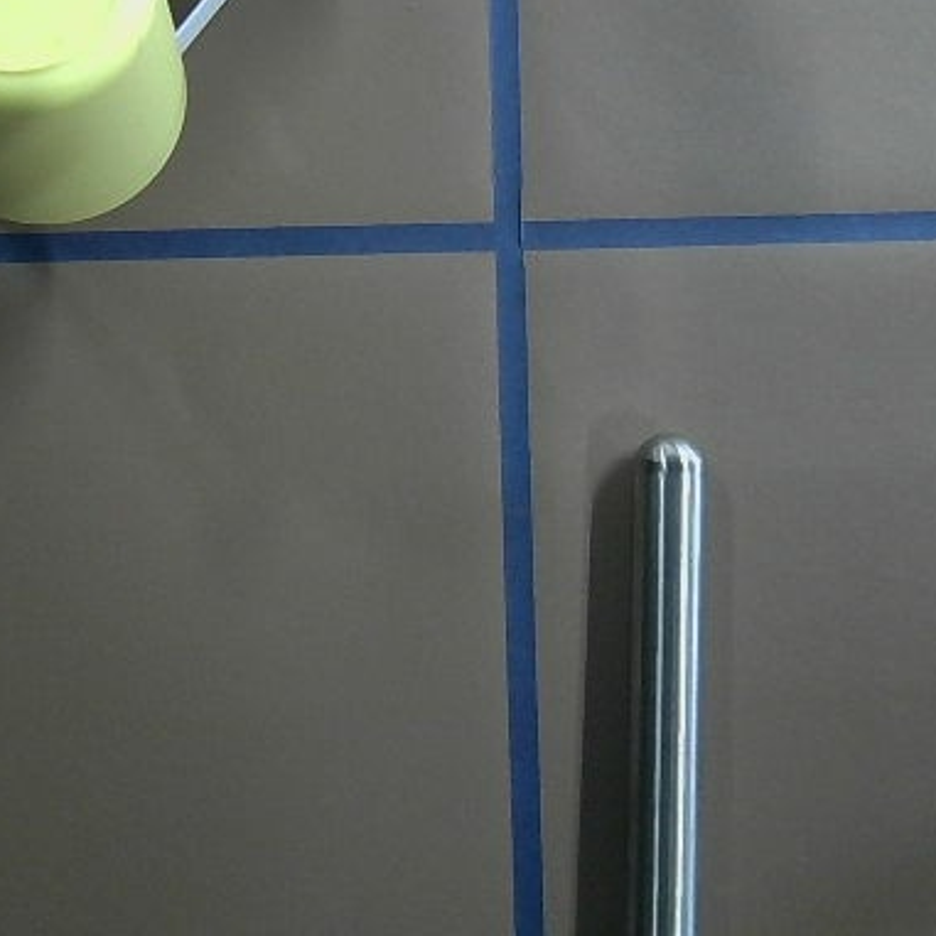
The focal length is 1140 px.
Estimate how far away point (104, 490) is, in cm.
37.7
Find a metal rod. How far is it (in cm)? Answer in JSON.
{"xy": [669, 556], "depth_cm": 36.7}
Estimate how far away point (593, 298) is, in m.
0.383
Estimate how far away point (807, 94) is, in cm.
38.6
